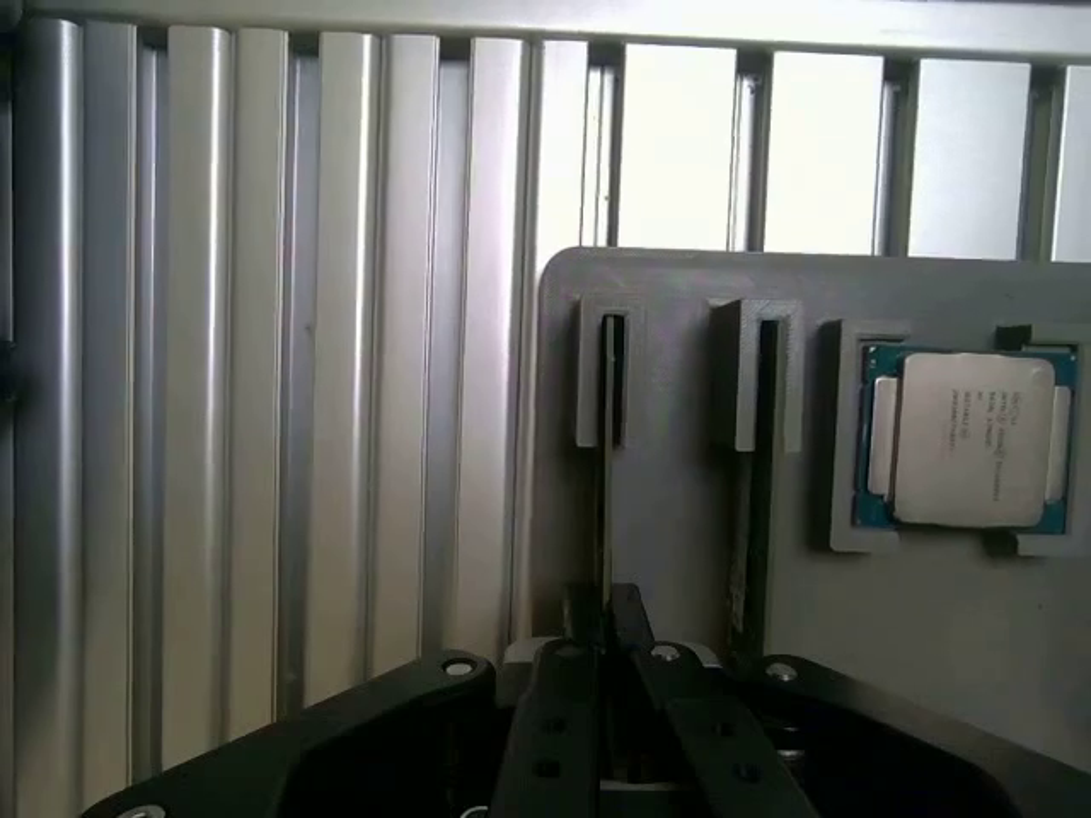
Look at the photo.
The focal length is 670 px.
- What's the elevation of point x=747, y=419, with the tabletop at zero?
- It's 30 mm up.
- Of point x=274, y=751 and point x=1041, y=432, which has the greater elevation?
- Point x=274, y=751 is higher.
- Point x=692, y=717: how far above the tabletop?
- It's 97 mm up.
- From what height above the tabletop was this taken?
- It's 182 mm up.
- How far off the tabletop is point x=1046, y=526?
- It's 19 mm up.
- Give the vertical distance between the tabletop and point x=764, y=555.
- It's 31 mm up.
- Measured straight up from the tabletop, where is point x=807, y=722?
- Its height is 88 mm.
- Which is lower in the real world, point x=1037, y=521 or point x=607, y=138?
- Point x=607, y=138 is lower.
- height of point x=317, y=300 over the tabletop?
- It's 0 mm up.
